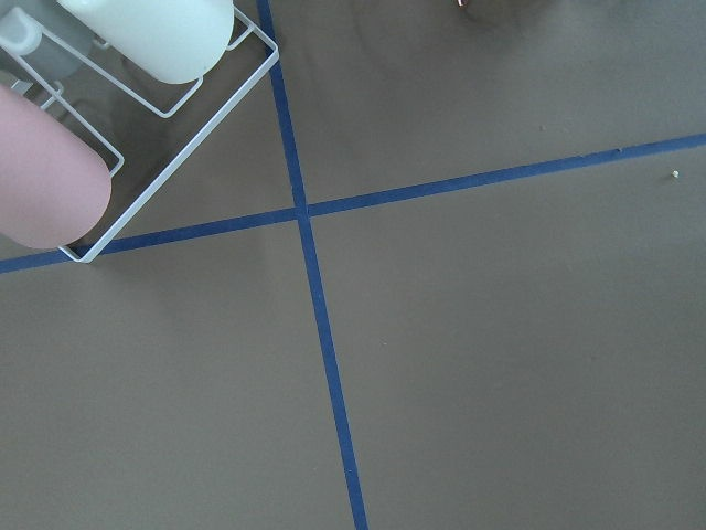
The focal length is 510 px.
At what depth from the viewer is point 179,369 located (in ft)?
1.298

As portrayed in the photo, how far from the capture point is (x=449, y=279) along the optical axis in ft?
1.345

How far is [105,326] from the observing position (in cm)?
39.5

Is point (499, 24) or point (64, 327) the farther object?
point (499, 24)

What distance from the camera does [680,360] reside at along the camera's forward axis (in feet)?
1.363

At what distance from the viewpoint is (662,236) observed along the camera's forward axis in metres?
0.420

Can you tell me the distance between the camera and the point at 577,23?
42.6cm

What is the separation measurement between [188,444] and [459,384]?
21.5 centimetres

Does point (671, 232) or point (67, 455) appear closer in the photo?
point (67, 455)

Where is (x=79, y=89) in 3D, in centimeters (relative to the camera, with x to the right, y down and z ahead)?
(-21.5, -14.0, 40.1)

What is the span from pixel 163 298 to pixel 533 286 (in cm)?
29.2

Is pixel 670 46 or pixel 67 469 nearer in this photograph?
pixel 67 469

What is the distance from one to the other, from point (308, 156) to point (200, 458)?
249 millimetres

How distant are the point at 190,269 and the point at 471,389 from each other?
9.45 inches

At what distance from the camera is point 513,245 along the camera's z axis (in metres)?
0.414

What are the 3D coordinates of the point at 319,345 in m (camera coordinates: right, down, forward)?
(-0.027, 0.060, 0.402)

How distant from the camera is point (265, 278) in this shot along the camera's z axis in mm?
403

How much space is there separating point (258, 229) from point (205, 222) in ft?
0.136

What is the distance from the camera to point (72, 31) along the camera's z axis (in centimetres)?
29.8

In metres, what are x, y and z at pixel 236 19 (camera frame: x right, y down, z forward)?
(-0.094, -0.199, 0.410)
